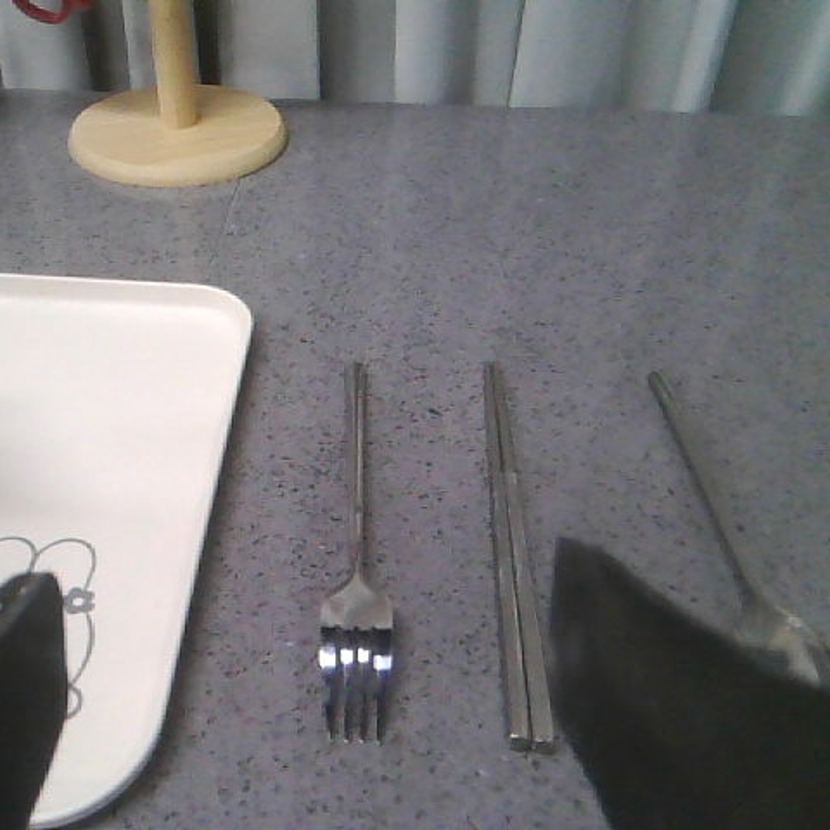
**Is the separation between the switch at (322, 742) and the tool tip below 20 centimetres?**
Switch not found.

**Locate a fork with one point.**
(355, 581)

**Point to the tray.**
(59, 398)

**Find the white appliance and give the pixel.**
Not in the image.

